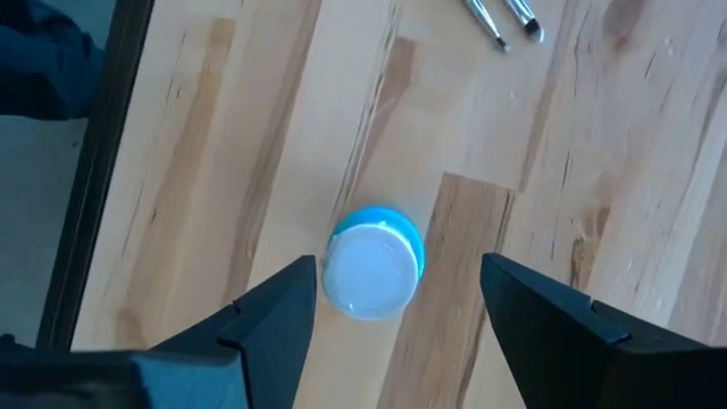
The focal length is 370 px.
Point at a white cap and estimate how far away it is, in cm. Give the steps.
Position in the image: (372, 268)
Edge pixels: (367, 224), (373, 319)
Apparent span = √((373 − 367)² + (319 − 224)²) = 95 px
Actual span ≈ 2.6 cm
Depth = focal length × actual span ÷ apparent span = 370 × 2.6 ÷ 95 = 10.1 cm
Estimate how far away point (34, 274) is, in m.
1.083
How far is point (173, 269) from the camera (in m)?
0.208
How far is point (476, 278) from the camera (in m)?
0.195
